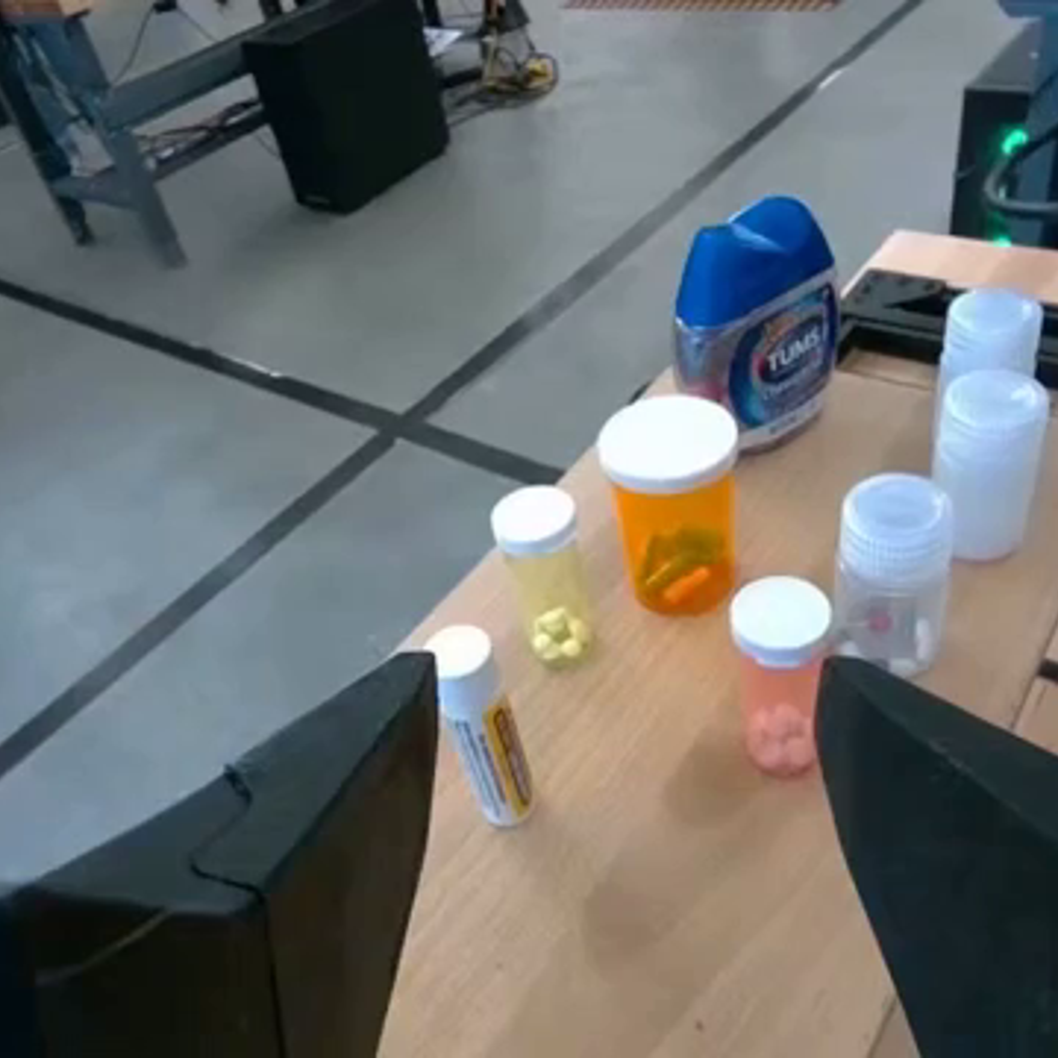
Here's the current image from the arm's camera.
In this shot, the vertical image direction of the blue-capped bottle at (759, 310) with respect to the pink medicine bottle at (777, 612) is up.
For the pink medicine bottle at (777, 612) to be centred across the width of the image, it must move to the left.
